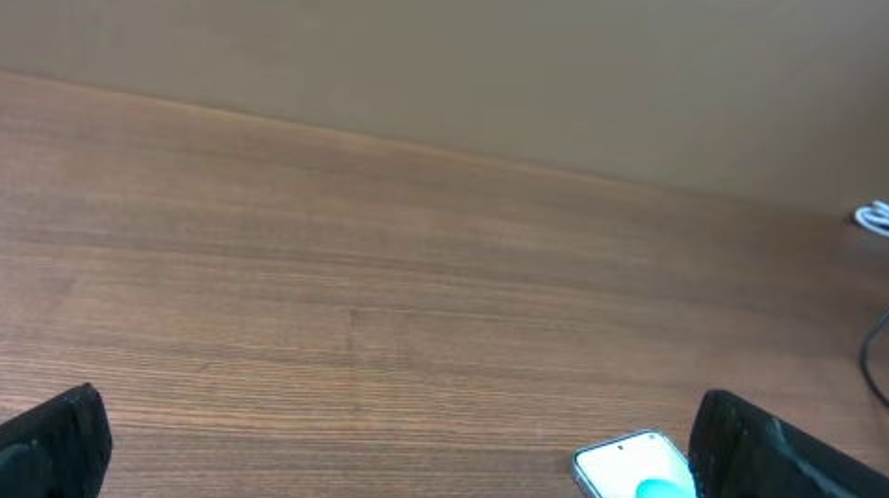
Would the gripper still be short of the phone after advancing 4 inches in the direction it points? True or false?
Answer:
true
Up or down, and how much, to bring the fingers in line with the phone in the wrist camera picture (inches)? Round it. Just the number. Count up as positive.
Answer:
-8
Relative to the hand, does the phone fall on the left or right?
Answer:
right
